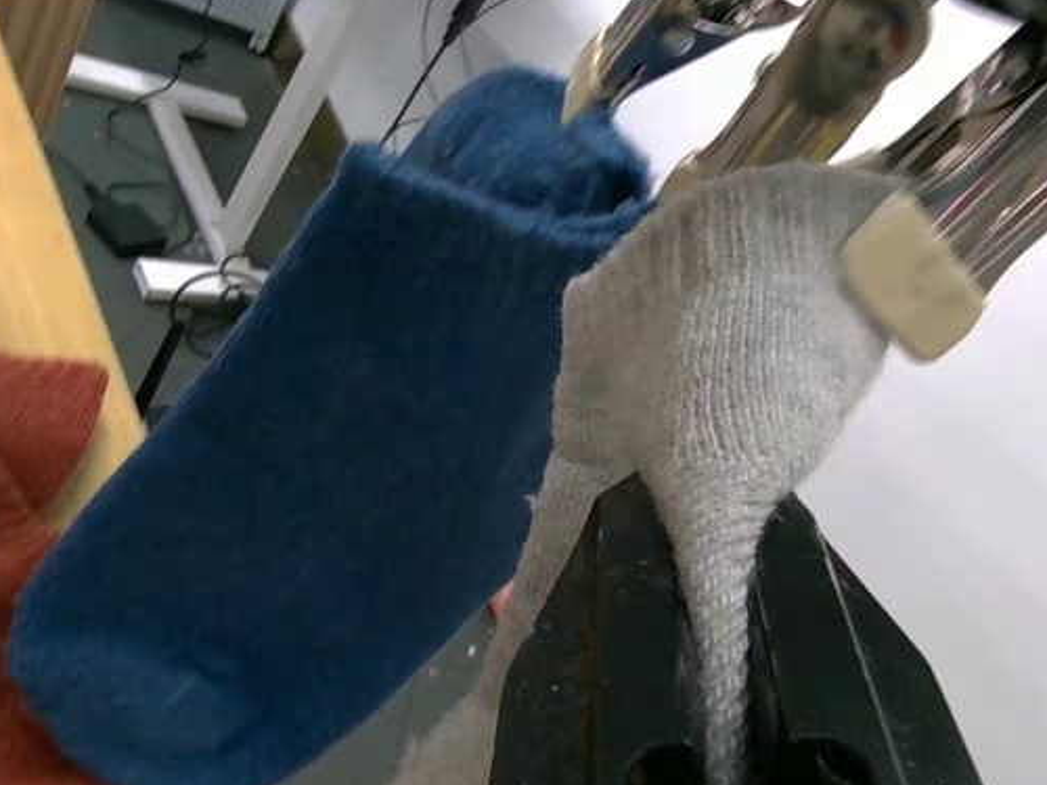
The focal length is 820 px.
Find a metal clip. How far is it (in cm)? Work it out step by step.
Pixel: (861, 32)
Opposite edges: (769, 64), (853, 130)
Size in the image = sqrt((853 - 769)**2 + (130 - 64)**2) = 107 px
True size ~ 1.5 cm
Depth = focal length * true size / size in the image = 820 * 1.5 / 107 = 11.5 cm
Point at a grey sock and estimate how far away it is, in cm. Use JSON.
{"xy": [719, 350], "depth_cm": 8.4}
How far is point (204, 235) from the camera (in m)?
1.28
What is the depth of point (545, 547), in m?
0.11
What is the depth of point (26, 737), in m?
0.18
